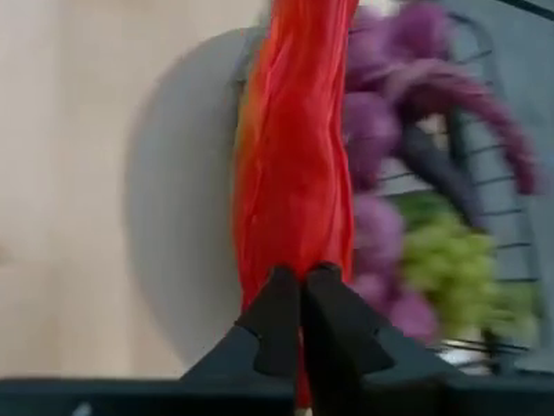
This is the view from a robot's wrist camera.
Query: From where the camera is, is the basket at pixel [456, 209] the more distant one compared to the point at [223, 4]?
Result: no
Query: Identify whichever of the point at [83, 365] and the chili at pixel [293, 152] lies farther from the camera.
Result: the point at [83, 365]
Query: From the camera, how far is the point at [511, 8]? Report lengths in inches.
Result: 107.3 in
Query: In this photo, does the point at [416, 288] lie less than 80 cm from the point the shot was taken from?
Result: yes
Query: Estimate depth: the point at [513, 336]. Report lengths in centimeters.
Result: 35.7 cm
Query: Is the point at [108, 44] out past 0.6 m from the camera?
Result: no
